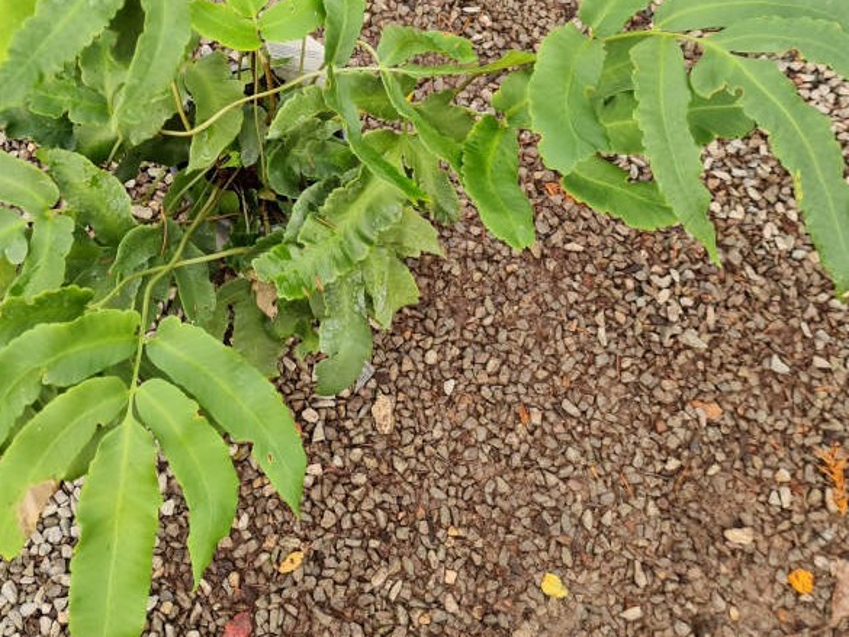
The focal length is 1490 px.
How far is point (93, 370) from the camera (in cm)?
93.6
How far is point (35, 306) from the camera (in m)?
0.95
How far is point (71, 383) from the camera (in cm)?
92.9
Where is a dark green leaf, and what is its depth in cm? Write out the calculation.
Position in the image: (193, 466)
Edges: (163, 379), (212, 556)
Span in pixels = sqrt((212 - 163)**2 + (556 - 379)**2) = 184 px
Actual span ~ 11.3 cm
Depth = focal length * actual span / span in pixels = 1490 * 11.3 / 184 = 91.5 cm
